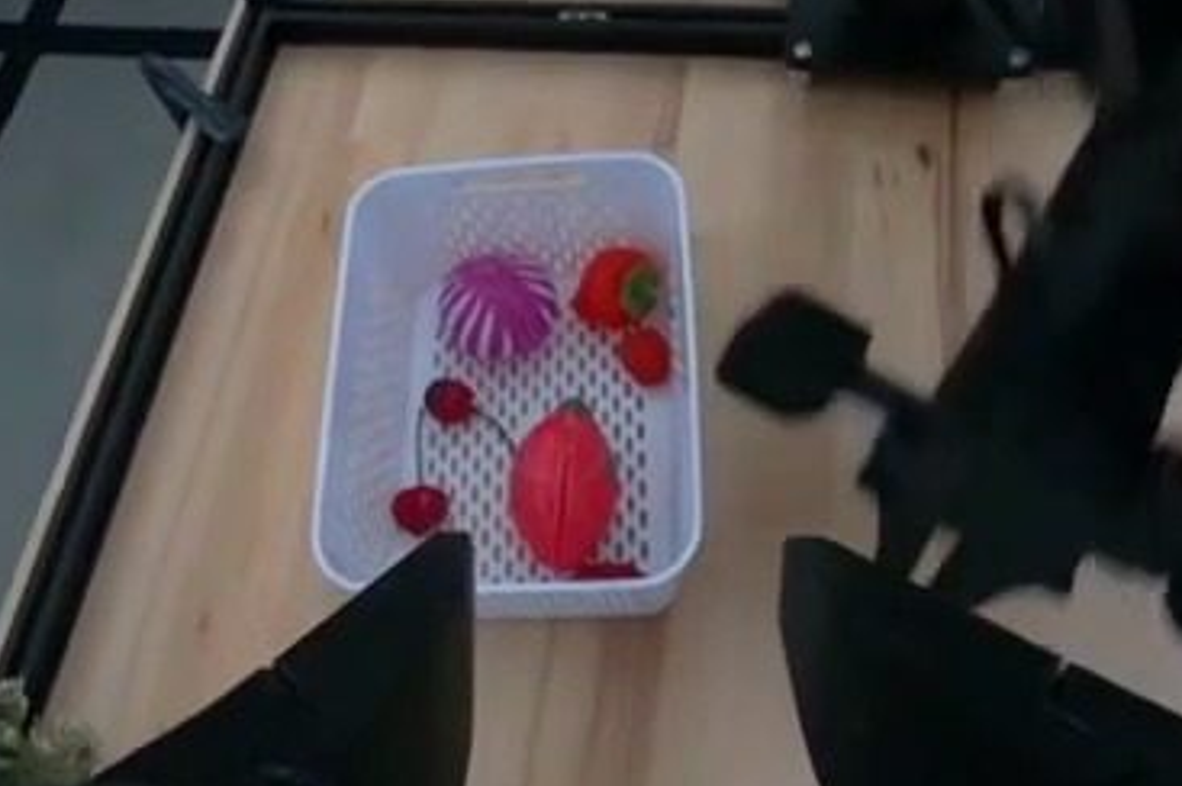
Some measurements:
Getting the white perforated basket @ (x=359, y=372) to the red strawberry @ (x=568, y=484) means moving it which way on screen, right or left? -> Right
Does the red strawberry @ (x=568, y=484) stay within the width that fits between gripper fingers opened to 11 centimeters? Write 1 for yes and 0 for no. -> 1
